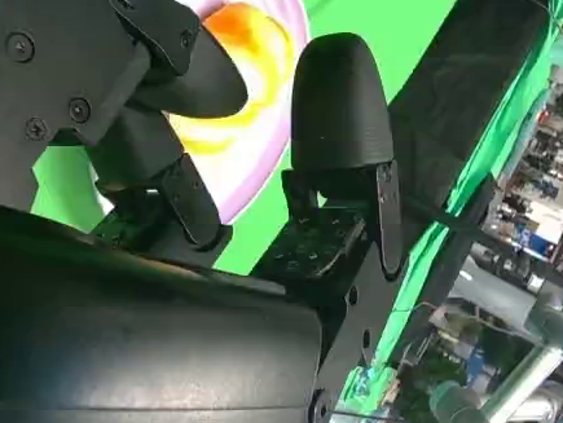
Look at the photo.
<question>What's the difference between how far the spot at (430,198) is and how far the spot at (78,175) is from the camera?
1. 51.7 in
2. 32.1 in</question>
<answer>2</answer>
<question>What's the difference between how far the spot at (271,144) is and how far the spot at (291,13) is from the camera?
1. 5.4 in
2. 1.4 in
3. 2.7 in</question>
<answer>3</answer>
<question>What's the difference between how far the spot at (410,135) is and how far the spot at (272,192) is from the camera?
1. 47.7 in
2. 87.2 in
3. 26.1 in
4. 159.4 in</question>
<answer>3</answer>
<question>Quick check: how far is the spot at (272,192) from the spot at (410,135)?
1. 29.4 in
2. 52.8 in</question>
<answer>1</answer>
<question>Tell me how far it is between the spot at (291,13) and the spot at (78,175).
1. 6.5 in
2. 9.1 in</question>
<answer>1</answer>
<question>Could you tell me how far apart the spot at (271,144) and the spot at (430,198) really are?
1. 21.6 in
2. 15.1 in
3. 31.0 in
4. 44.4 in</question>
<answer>3</answer>
